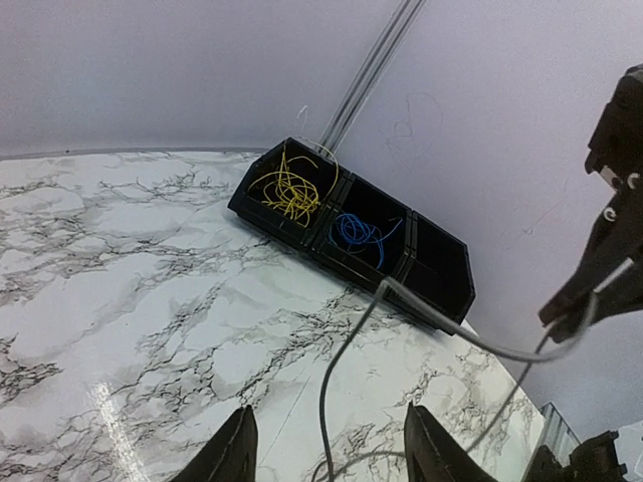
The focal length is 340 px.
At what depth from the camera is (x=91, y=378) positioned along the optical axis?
225 mm

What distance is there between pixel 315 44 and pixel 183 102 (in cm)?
25.9

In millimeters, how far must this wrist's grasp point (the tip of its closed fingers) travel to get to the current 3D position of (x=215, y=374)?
232

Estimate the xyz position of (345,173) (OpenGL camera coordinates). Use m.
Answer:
(0.028, 0.120, -0.538)

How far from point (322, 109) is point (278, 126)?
0.342ft

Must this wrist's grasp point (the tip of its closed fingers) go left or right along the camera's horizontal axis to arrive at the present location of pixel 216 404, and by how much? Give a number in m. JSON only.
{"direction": "left", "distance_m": 0.100}

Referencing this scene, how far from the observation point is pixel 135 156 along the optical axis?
44.6 centimetres

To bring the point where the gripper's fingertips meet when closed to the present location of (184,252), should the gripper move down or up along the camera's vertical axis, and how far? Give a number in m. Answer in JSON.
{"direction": "up", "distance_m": 0.048}

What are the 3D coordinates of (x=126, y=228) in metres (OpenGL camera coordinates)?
(-0.238, 0.023, -0.352)

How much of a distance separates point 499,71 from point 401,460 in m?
0.60

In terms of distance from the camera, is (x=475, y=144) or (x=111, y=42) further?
(x=475, y=144)

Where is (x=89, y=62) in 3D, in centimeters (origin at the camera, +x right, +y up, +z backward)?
(-32.0, 24.9, -33.2)

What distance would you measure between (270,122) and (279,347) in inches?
17.95

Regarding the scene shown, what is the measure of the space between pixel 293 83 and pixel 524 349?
0.65 meters

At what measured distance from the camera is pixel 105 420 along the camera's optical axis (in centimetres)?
20.8

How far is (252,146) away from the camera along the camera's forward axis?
2.131 ft

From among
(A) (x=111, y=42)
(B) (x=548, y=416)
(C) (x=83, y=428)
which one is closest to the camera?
(C) (x=83, y=428)

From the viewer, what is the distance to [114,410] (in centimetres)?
21.7

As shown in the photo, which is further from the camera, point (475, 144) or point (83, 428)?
point (475, 144)

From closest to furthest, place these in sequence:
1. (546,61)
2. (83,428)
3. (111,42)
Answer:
(83,428) < (111,42) < (546,61)

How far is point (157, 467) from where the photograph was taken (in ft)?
0.67

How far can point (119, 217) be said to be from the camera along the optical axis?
1.171 feet

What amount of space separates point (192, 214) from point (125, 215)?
0.299 feet

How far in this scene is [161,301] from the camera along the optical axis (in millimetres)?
314

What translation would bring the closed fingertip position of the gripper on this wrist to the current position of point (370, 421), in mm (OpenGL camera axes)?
(44, -130, -233)

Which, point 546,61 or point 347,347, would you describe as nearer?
point 347,347

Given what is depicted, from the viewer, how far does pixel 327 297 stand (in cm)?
43.3
